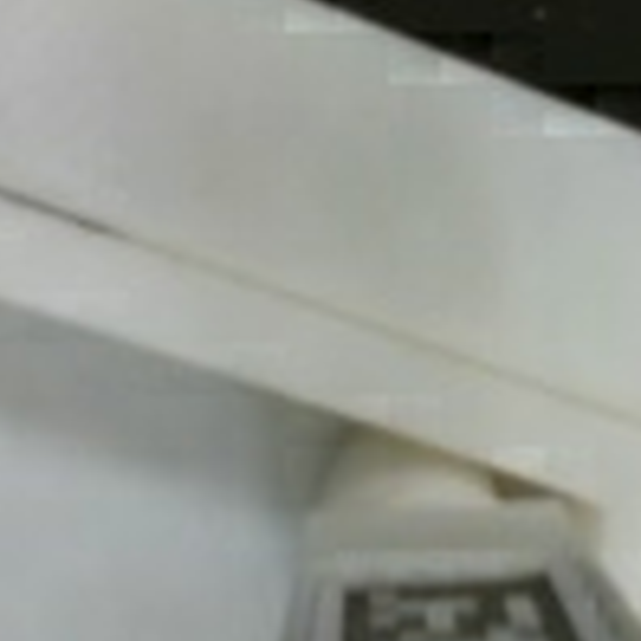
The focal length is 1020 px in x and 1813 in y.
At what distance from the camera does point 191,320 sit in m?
0.124

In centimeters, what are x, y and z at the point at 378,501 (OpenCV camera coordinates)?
(0.8, 1.3, 13.6)

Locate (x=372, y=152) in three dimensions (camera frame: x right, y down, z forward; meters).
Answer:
(0.006, -0.012, 0.124)

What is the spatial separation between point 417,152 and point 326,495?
1.52 inches

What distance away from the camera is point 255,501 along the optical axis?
0.154 meters

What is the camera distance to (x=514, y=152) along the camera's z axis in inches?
4.92

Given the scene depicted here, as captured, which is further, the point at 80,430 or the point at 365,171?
the point at 80,430

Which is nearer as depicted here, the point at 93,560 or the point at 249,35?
the point at 249,35

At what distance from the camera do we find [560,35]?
153 mm

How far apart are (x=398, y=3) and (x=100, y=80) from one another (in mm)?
49

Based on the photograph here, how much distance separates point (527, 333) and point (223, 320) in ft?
0.124

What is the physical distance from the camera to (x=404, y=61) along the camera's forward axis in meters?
0.123

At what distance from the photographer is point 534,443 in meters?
0.129

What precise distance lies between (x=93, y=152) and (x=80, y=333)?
0.032 m

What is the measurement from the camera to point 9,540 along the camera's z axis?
152 mm

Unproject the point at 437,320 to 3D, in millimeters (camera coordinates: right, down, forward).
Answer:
(14, 0, 126)

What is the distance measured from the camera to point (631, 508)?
5.12 inches

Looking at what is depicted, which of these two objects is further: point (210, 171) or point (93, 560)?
point (93, 560)

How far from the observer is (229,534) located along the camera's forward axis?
6.06 inches

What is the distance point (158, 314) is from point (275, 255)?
0.014 m
